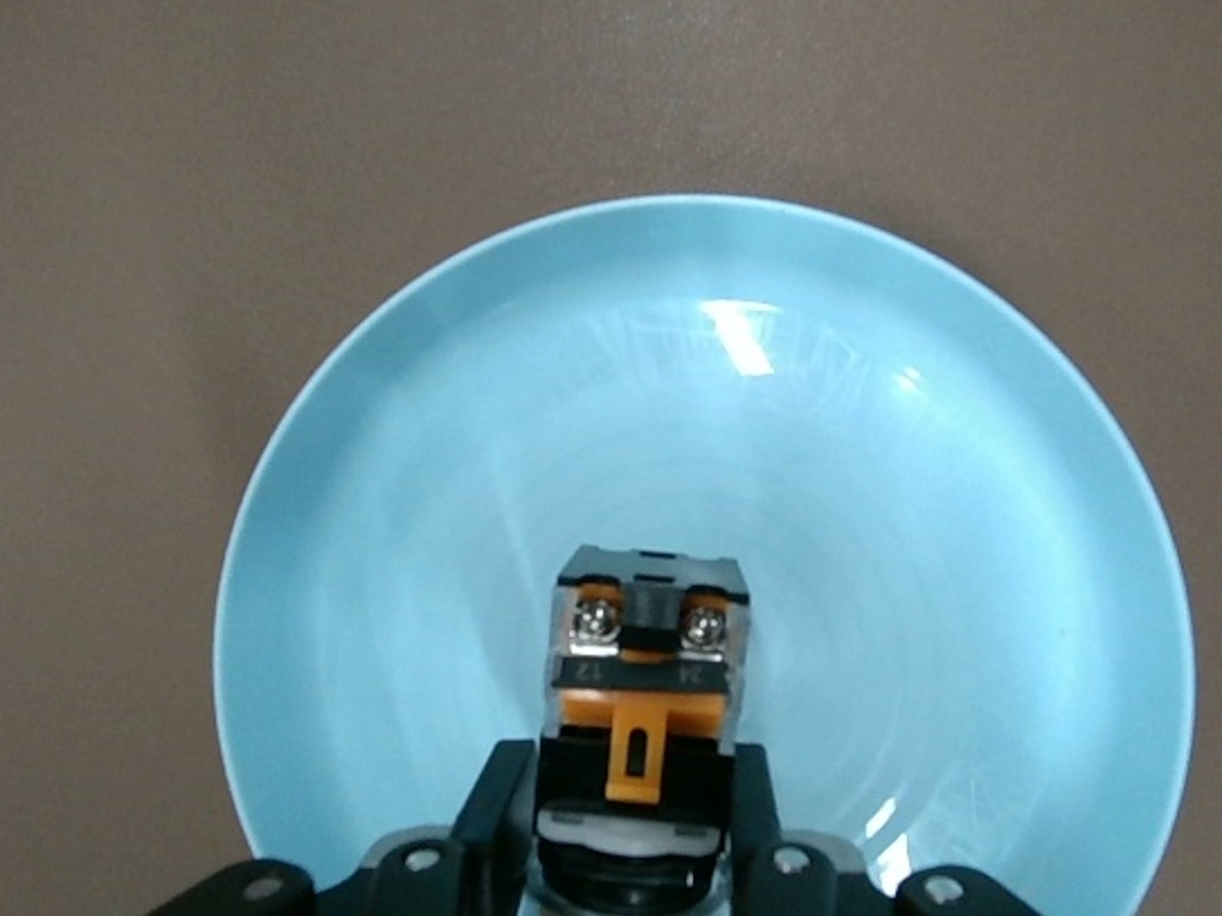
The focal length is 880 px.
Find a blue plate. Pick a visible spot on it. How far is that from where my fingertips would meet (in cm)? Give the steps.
Where the fingertips would meet: pixel (627, 823), depth ~ 16.4 cm
Blue plate: pixel (757, 381), depth ~ 17.4 cm
Ahead = object depth - fingertip depth = 17.4 - 16.4 = 1.0 cm
Right of the fingertips ~ 2.5 cm
Down from the fingertips ~ -8.5 cm
Total distance = sqrt(ahead**2 + right**2 + down**2) = sqrt(1.0**2 + 2.5**2 + (-8.5)**2) = 8.9 cm
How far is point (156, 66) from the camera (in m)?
0.179
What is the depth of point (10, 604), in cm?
19.1
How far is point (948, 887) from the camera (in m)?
0.109
